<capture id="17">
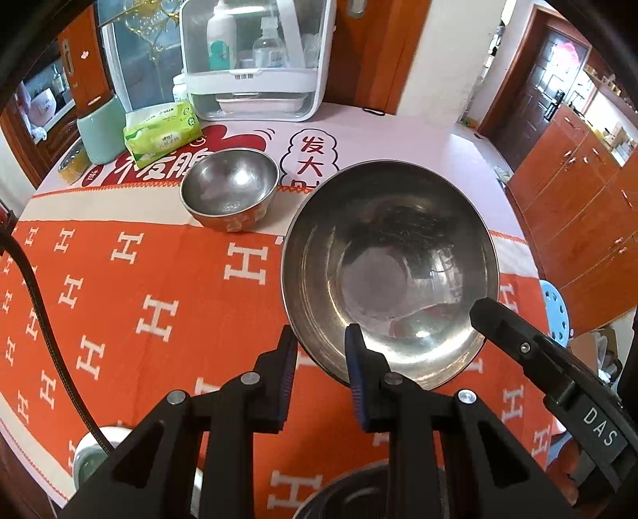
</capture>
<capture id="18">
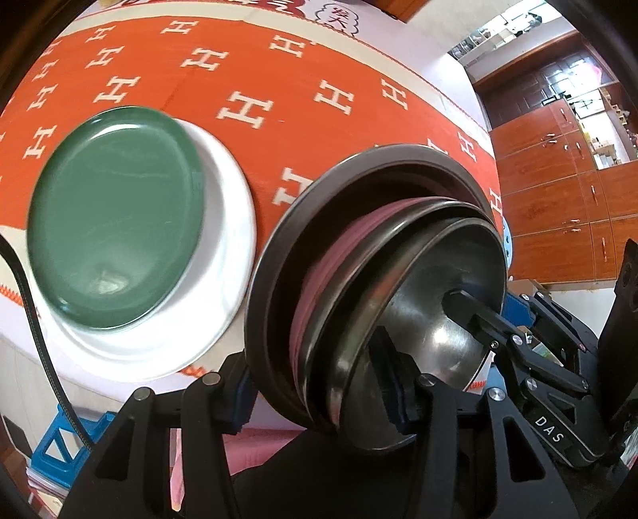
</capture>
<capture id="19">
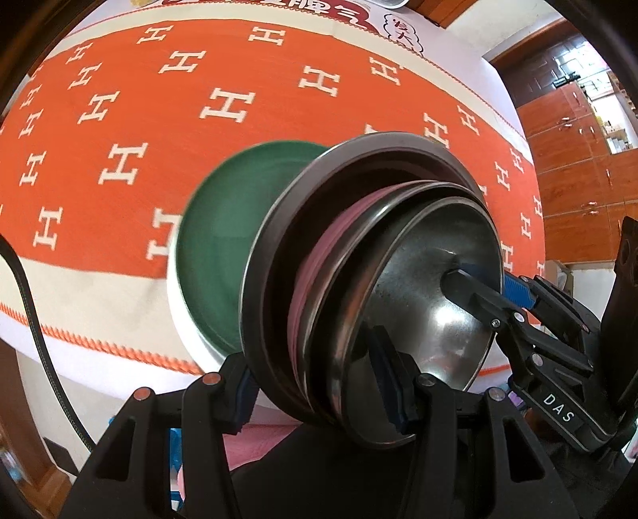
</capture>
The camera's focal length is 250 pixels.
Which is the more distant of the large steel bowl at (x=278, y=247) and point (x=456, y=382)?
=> point (x=456, y=382)
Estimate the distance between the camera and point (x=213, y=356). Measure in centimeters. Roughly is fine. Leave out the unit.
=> 17
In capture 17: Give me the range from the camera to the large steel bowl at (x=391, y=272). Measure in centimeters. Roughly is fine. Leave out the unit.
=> 15
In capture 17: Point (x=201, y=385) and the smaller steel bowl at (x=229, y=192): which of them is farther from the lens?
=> smaller steel bowl at (x=229, y=192)
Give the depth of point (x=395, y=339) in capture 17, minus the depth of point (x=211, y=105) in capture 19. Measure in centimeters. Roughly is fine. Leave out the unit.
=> -5
